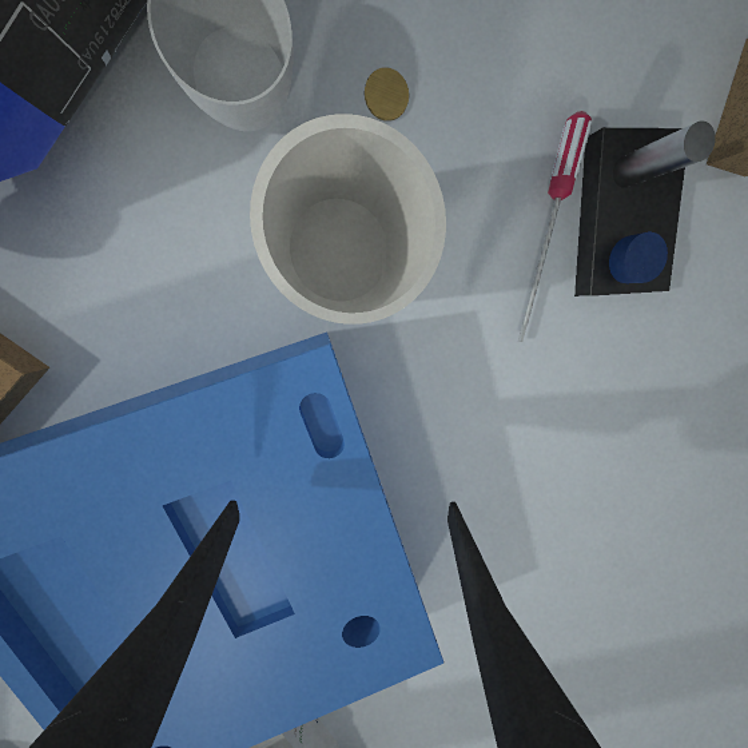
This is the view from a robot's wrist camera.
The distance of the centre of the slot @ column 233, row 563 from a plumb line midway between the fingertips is 63 mm.
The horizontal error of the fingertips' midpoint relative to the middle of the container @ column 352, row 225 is 106 mm.
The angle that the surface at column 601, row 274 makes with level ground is 0 degrees.
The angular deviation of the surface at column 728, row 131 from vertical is 0 degrees.
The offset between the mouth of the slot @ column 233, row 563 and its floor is 6 mm.
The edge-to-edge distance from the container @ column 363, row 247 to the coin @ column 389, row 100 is 39 mm.
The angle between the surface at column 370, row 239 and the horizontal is 0 degrees.
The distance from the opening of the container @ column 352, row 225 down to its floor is 70 mm.
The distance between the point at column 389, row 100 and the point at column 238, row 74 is 73 mm.
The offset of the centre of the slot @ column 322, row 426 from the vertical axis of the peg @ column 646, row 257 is 197 mm.
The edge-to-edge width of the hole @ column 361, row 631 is 20 mm.
